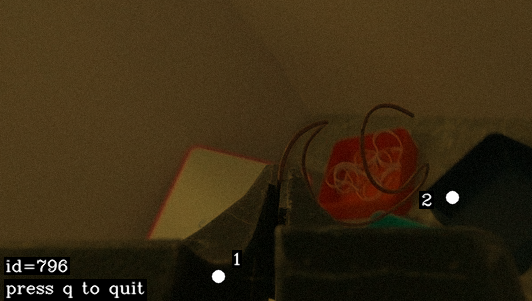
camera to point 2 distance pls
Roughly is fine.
68 cm.
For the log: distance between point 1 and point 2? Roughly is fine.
72 cm.
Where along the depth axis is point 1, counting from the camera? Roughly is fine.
5 cm.
